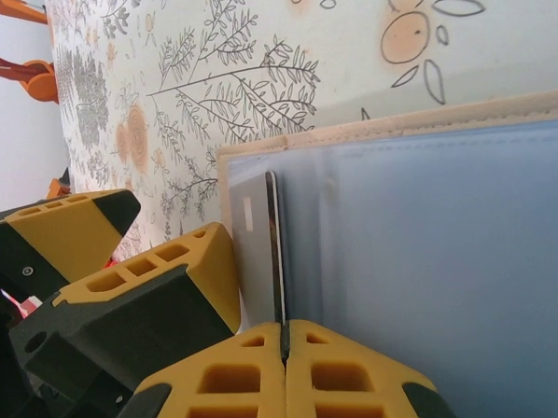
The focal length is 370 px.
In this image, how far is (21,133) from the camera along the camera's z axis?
581mm

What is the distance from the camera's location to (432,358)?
0.09 meters

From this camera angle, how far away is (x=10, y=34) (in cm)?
55.0

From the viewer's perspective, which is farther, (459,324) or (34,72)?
(34,72)

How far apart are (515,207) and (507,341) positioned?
0.090ft

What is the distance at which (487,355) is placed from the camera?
76mm

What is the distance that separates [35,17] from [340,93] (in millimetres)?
659

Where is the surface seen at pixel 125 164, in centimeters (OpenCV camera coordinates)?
(-12.2, -3.5, 29.2)

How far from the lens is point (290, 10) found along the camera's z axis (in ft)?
0.37

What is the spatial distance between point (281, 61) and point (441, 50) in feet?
0.19

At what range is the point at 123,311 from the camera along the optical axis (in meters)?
0.10

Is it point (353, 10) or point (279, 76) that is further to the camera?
point (279, 76)

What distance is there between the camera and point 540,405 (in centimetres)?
7.1

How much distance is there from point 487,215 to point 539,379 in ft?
0.11

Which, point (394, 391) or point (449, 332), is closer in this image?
point (394, 391)

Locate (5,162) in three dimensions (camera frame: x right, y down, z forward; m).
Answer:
(-0.429, -0.072, 0.575)

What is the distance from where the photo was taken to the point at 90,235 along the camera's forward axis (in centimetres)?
20.7
